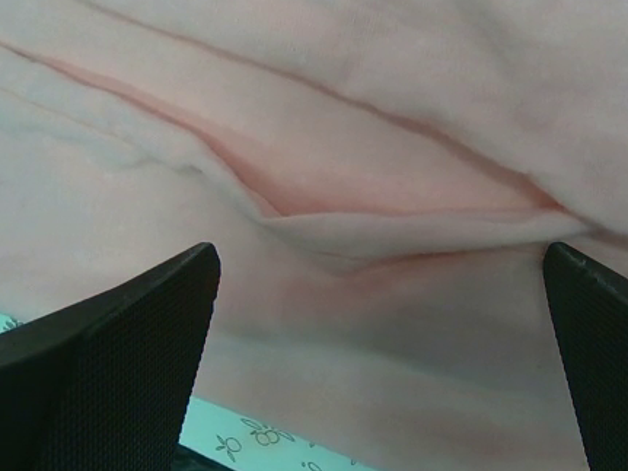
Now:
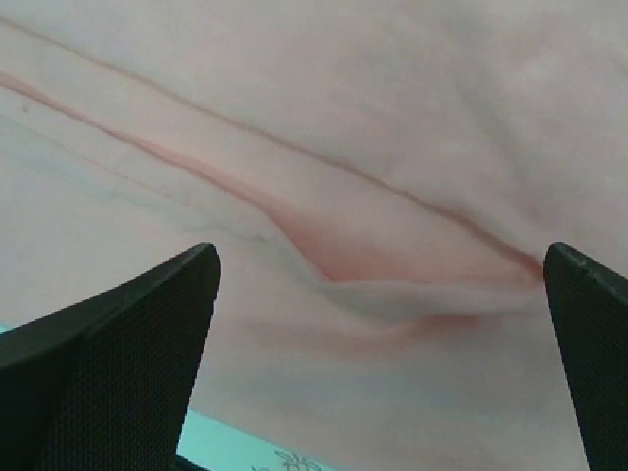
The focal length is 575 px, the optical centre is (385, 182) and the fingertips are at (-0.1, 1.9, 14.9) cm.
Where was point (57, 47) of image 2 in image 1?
out of view
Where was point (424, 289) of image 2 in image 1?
[393, 222]
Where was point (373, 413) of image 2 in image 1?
[346, 374]
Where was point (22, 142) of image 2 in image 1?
out of view
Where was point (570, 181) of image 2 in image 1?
[573, 75]
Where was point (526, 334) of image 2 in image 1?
[524, 274]
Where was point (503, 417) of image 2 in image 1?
[499, 379]
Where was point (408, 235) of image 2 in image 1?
[370, 155]
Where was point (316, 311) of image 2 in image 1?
[263, 250]
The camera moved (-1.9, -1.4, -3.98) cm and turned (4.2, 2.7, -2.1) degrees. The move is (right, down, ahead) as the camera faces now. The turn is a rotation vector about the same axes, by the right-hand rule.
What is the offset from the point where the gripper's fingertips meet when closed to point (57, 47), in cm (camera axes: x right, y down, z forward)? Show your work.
Same point in image 1: out of view, so can't triangulate
Depth ≈ 21.9 cm
Right of the camera = (x - centre x) × depth / focal length = (57 - 385) × 21.9 / 575 = -12.5 cm
Down from the camera = (y - centre y) × depth / focal length = (47 - 182) × 21.9 / 575 = -5.1 cm
Offset = (right, down, depth) - fingertips = (-12.5, -5.1, 21.9) - (-0.1, 1.9, 14.9) = (-12.4, -7.0, 7.0) cm
If I closed now, would that point be between the fingertips? no
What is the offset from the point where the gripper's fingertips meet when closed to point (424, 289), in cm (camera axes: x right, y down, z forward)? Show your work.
Same point in image 1: (393, 222)
Lens distortion: small
Without the rotation = (393, 222) rotated by (-4.2, -2.7, 2.1) degrees = (364, 264)
Parallax in x = 364 - 424 = -60 px
Pixels from centre = 364 - 385 = -21 px
Depth = (focal length × move right - pixels from centre × move ahead) / parallax = (575 × (-1.9) - (-21) × (-3.98)) / (-60) = (-1092.5 - 83.58) / (-60) = -1176.08 / (-60) = 19.6 cm
Right of the camera = (x - centre x) × depth / focal length = (424 - 385) × 19.6 / 575 = 1.3 cm
Down from the camera = (y - centre y) × depth / focal length = (289 - 182) × 19.6 / 575 = 3.6 cm
Offset = (right, down, depth) - fingertips = (1.3, 3.6, 19.6) - (-0.1, 1.9, 14.9) = (1.4, 1.7, 4.7) cm
If I closed now, would that point be between the fingertips? no
